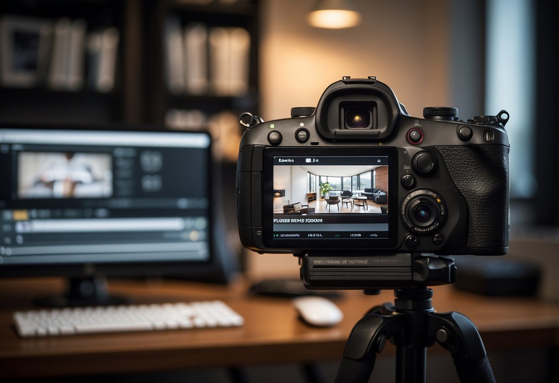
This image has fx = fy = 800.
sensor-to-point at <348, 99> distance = 780 mm
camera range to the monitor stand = 1219 mm
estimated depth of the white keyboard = 1066 mm
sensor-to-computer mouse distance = 1070 mm
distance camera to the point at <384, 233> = 772 mm
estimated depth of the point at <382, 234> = 771 mm
